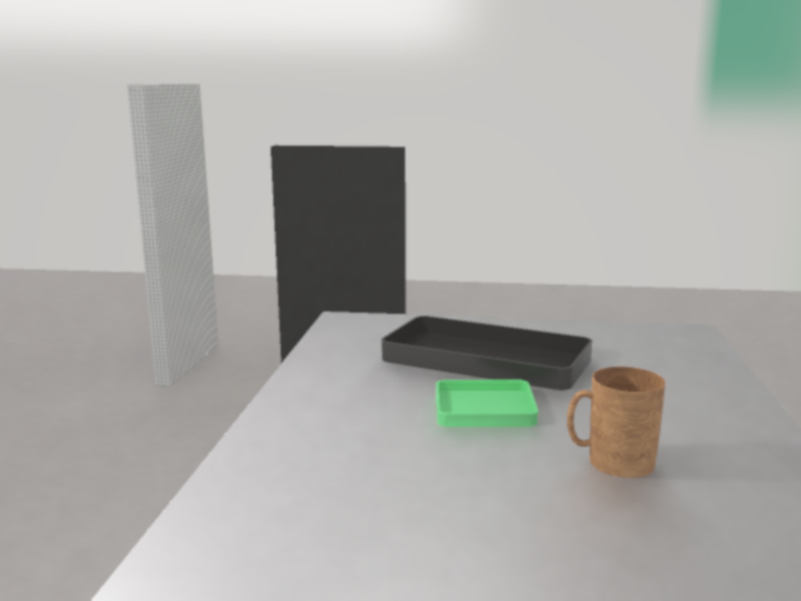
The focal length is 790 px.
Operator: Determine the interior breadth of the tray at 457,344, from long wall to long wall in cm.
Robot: 18.5 cm
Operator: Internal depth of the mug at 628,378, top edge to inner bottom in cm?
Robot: 12.4 cm
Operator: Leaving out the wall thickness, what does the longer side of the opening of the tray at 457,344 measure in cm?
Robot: 36.6 cm
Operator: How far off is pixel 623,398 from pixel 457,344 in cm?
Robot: 58.6 cm
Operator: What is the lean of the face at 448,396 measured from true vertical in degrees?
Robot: 88 deg
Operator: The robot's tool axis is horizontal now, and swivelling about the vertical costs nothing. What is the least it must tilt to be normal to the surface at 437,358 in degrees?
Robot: 0 deg
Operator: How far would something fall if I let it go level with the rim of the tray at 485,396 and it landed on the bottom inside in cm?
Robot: 1.8 cm
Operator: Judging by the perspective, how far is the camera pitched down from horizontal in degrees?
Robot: 16 deg
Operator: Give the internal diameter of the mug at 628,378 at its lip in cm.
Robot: 9.5 cm
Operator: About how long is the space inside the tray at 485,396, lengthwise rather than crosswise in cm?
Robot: 15.1 cm
